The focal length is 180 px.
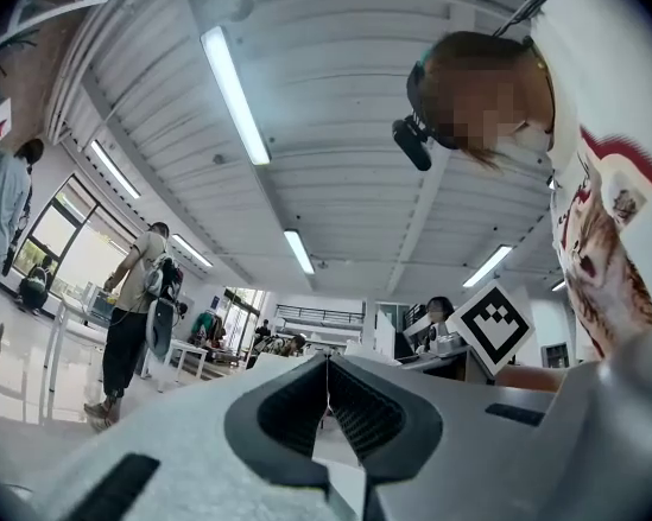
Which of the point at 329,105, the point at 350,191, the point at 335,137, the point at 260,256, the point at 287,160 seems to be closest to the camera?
the point at 329,105

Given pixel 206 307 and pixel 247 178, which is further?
pixel 206 307

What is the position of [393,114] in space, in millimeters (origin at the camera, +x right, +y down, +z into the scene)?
(624, -1361, 1347)

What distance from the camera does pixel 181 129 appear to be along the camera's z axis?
1.557 m

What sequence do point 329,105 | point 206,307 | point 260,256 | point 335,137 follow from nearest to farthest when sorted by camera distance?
point 329,105
point 335,137
point 260,256
point 206,307

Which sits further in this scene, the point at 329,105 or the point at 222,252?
the point at 222,252

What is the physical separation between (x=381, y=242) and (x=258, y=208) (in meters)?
2.091

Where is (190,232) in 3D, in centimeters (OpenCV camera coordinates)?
(-271.0, -59.3, 307.8)

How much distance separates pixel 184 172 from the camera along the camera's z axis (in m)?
2.128

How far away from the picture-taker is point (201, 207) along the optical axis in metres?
2.744

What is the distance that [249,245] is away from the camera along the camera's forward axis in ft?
11.780

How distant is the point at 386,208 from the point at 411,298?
286.4 centimetres

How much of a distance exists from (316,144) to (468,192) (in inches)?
75.46

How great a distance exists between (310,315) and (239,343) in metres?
2.717

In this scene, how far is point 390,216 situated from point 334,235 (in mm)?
967

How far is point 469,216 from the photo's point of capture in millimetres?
2116

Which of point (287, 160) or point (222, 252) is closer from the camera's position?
point (287, 160)

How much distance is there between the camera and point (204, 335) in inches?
188.90

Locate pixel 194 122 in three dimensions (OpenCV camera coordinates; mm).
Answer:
(-1522, -1622, 1505)

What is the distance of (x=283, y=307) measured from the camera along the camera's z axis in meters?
4.999

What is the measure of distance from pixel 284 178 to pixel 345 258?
1.919 metres

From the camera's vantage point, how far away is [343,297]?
444.7 cm

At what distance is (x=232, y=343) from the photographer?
508.1cm
